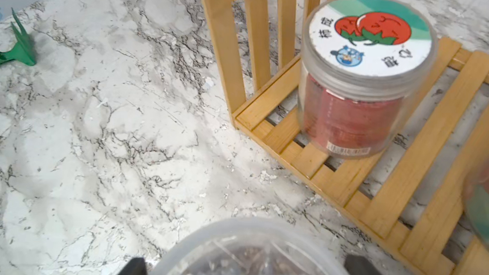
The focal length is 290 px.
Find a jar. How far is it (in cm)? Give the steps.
Location: (370, 42)
Endpoints: (301, 46), (407, 100)
Size in pixels = sqrt((407 - 301)**2 + (100 - 46)**2) = 119 px
Actual size ~ 7.2 cm
Depth = focal length * actual size / size in pixels = 290 * 7.2 / 119 = 17.5 cm
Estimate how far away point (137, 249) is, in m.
0.23
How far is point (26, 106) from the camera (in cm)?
33.7
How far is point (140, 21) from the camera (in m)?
0.40
